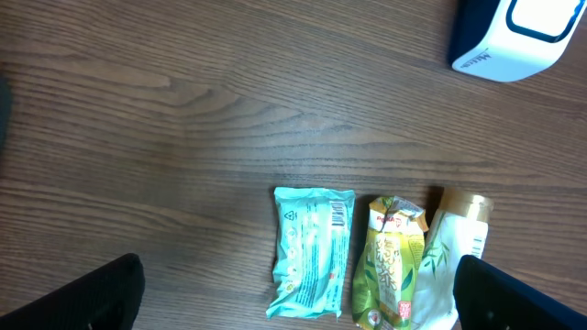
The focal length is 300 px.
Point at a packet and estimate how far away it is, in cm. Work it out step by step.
Location: (315, 209)
Opposite edges: (277, 252), (347, 256)
Span in pixels = sqrt((347 - 277)^2 + (256 - 252)^2) = 70 px
Actual span ≈ 6.9 cm
Depth = focal length * actual span / span in pixels = 300 * 6.9 / 70 = 29.6 cm
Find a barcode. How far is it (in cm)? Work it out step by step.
Location: (337, 205)
Opposite edges: (338, 202), (338, 225)
Span in pixels = 225 - 202 = 23 px
Actual span ≈ 2.3 cm
Depth = focal length * actual span / span in pixels = 300 * 2.3 / 23 = 30.0 cm
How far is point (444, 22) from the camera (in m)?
0.334
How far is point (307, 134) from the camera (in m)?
0.309
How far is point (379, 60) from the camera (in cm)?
32.1
